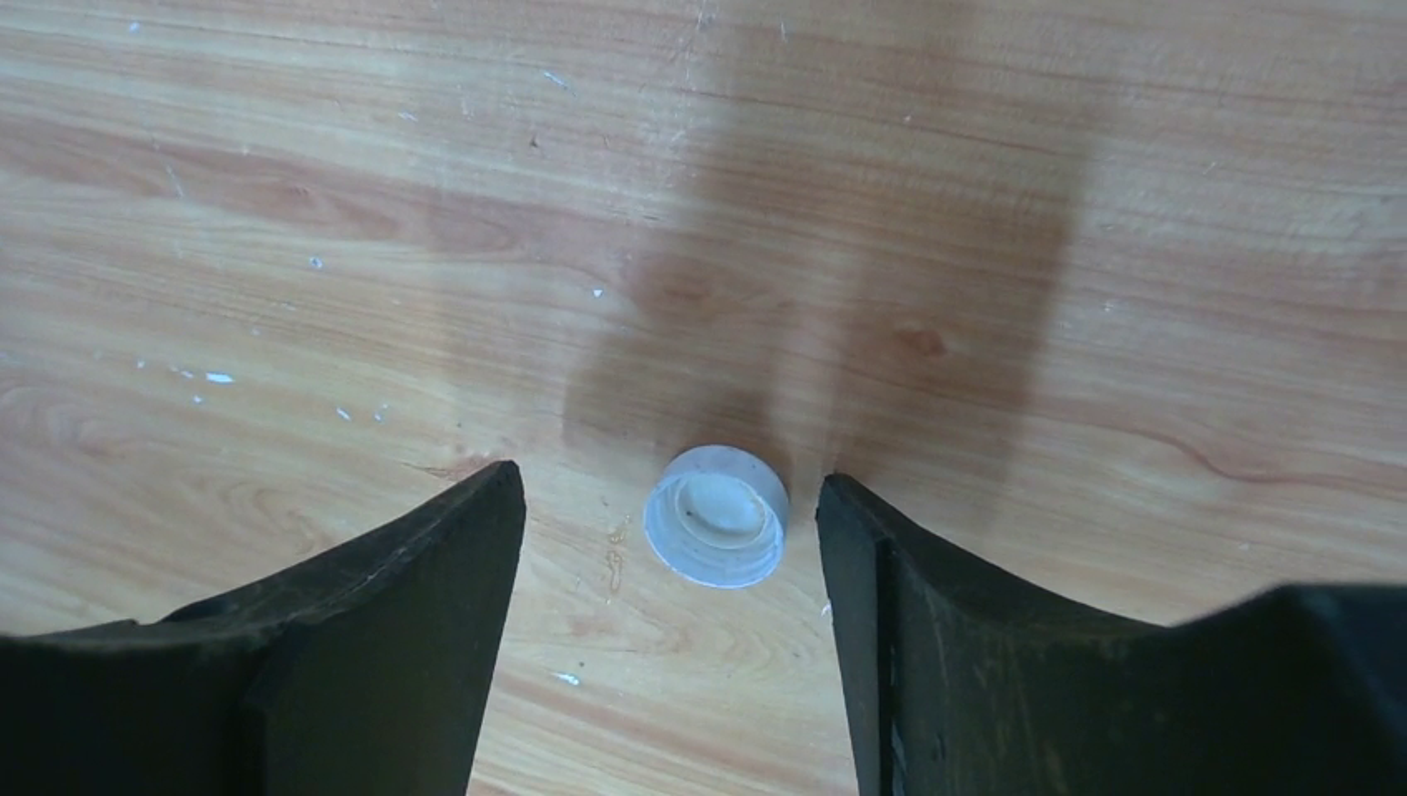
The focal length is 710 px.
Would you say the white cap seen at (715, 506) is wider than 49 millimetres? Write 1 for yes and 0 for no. 0
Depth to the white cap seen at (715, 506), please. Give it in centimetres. The camera is 15.8 centimetres from the white cap seen at (715, 506).
